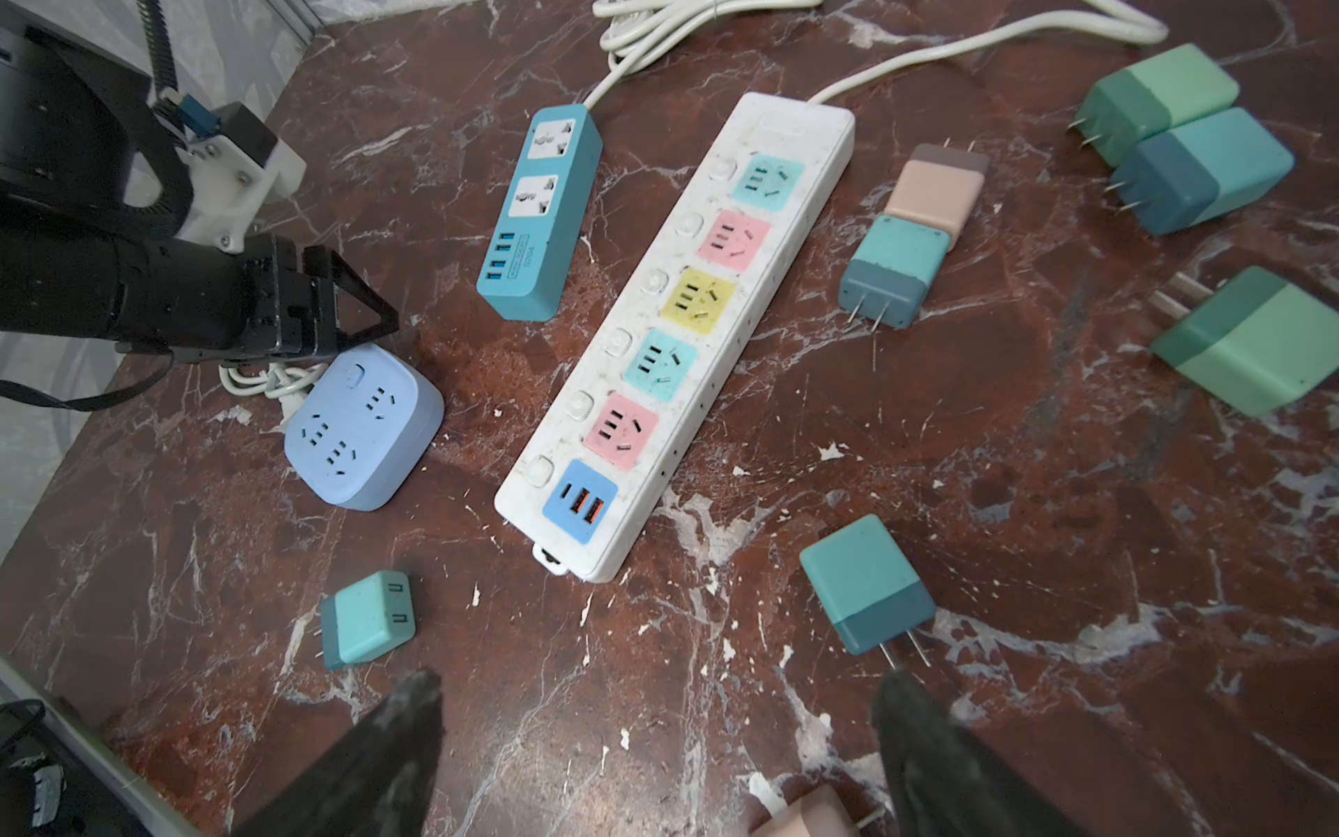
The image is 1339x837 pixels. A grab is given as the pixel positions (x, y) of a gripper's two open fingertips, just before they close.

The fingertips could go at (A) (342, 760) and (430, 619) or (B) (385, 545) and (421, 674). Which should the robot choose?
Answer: B

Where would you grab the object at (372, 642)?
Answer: [[358, 574], [384, 684]]

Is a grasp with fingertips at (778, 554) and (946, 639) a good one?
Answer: Yes

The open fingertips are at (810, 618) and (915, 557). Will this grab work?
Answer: Yes

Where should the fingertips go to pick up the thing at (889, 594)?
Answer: [[801, 615], [921, 551]]

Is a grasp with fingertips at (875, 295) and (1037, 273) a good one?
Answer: No

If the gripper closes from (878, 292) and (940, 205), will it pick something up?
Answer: No

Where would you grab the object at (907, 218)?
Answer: [[856, 232], [968, 266]]

